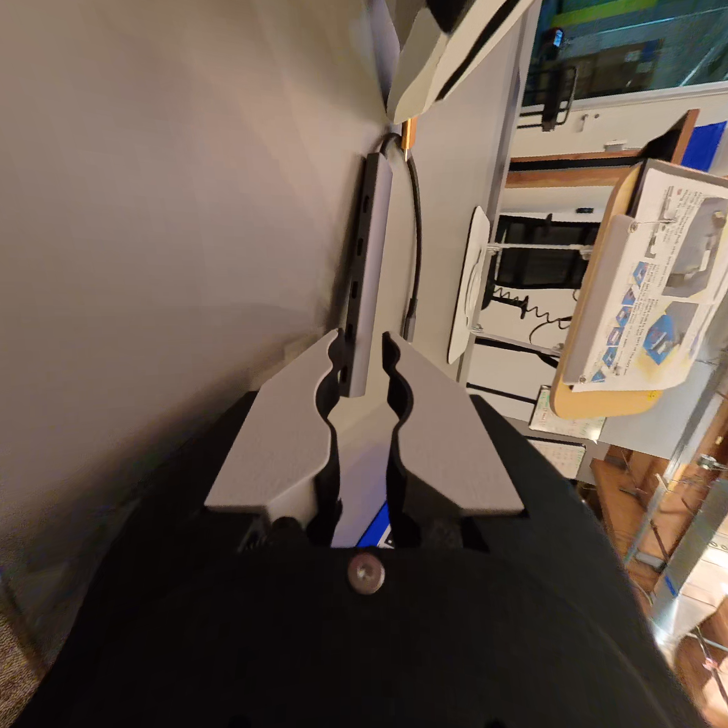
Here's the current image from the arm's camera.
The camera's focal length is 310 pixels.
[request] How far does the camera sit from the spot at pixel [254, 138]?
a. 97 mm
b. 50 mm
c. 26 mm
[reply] a
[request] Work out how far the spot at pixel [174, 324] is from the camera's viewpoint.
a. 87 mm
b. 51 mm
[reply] a
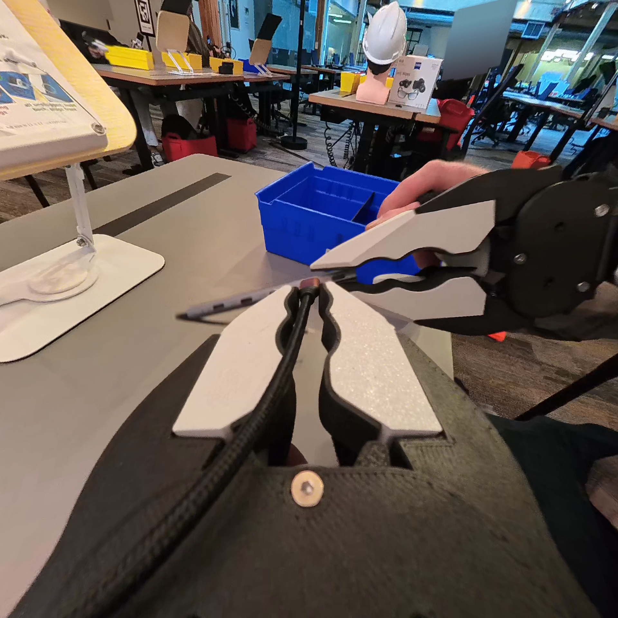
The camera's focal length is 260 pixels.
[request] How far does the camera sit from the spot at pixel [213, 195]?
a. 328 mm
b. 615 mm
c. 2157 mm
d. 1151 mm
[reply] b
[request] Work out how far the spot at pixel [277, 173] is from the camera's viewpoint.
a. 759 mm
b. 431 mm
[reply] a
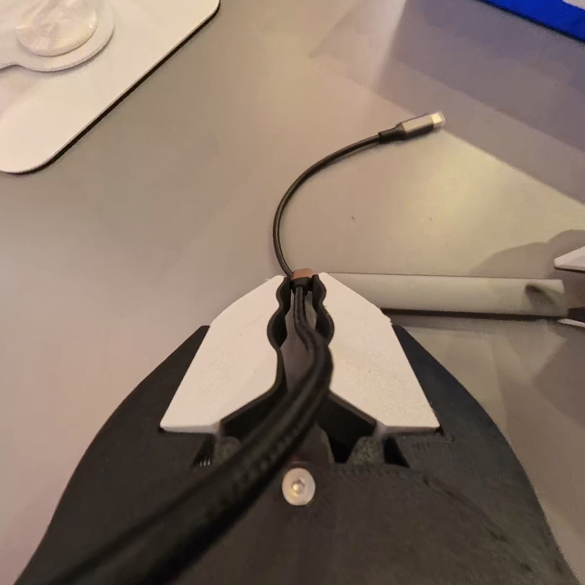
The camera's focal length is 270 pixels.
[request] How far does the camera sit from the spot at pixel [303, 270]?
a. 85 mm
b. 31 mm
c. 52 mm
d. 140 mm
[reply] d
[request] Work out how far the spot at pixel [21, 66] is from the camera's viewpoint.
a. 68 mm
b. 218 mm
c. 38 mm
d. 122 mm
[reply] b
